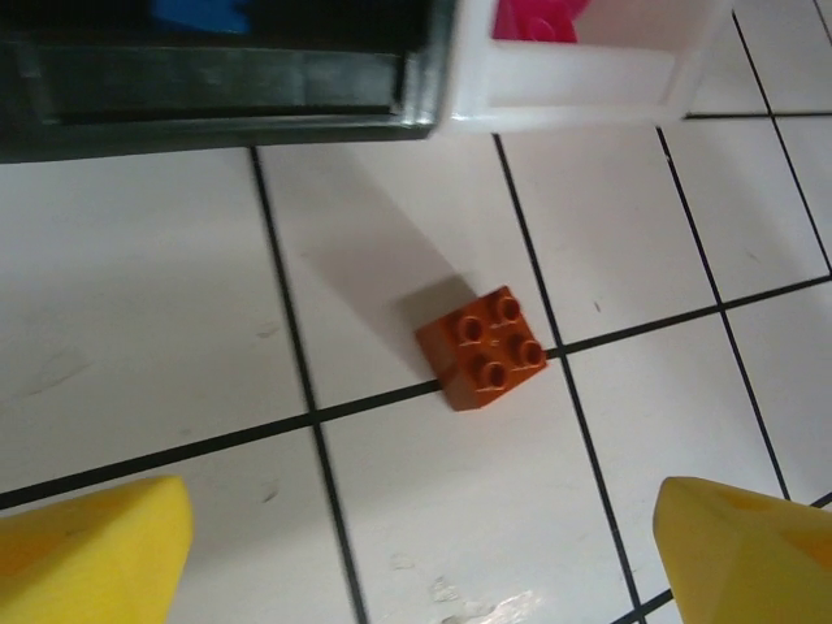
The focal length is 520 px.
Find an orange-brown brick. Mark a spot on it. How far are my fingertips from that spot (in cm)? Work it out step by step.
Where the fingertips would meet: at (421, 502), depth ≈ 9.4 cm
Orange-brown brick: at (481, 350), depth ≈ 16.5 cm
Forward = object depth - fingertip depth = 16.5 - 9.4 = 7.1 cm
Right of the fingertips ≈ 2.0 cm
Down from the fingertips ≈ -2.3 cm
Distance = √(forward² + right² + down²) = √(7.1² + 2.0² + (-2.3)²) = 7.7 cm
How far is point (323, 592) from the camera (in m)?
0.149
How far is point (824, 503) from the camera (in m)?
0.240
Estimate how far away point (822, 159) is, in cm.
30.9
